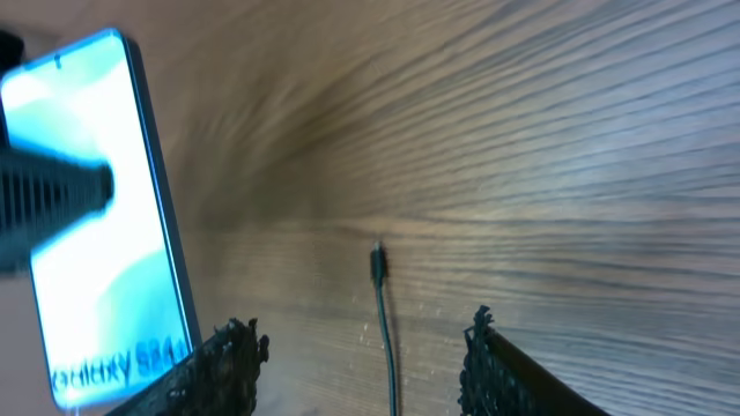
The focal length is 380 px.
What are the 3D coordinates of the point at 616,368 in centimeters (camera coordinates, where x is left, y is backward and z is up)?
(-13.1, -19.4, -8.4)

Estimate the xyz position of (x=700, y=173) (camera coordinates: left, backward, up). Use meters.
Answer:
(-0.155, -0.173, 0.015)

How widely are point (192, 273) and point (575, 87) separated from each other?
42.3cm

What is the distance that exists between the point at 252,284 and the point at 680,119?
0.349 metres

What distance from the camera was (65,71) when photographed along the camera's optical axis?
0.164 meters

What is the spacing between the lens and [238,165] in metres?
0.381

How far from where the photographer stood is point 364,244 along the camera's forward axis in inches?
11.40

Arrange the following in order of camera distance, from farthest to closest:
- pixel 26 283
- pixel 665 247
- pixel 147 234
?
pixel 26 283 → pixel 665 247 → pixel 147 234

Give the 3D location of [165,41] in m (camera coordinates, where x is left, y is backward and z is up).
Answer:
(0.249, -0.463, 0.206)

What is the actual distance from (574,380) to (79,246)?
0.838 ft

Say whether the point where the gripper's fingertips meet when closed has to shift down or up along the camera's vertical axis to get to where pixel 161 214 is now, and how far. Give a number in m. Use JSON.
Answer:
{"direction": "up", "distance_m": 0.032}

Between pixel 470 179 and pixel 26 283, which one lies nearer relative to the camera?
pixel 470 179

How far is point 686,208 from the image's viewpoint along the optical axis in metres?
0.176

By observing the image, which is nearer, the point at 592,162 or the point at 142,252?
the point at 142,252

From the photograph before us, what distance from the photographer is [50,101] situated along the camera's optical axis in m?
0.165

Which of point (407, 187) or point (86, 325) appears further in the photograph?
point (407, 187)

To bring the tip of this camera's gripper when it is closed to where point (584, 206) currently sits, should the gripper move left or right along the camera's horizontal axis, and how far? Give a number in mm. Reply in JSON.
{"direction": "right", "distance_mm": 117}

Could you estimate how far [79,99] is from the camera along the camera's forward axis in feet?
0.531

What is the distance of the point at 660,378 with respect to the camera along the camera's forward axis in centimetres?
18.4

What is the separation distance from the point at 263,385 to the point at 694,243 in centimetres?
36.1

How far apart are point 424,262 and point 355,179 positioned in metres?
0.084

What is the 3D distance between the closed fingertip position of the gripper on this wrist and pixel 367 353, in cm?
21.2

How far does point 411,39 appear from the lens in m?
0.260

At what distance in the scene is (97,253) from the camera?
6.19 inches

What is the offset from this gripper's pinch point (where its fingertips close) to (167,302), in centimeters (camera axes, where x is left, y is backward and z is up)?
(8.0, -5.5, -0.4)

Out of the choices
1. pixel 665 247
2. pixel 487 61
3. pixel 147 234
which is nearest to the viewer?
pixel 147 234

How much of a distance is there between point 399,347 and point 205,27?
0.386m
